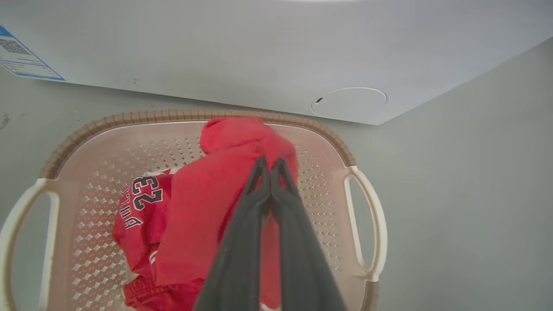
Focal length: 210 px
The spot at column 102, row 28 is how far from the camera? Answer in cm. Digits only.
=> 20.9
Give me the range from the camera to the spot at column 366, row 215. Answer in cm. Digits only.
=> 39.5
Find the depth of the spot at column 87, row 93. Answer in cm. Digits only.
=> 33.7
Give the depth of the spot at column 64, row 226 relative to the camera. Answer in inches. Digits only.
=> 7.4
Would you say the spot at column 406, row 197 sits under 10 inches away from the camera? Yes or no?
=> no
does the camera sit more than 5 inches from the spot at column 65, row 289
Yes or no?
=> yes
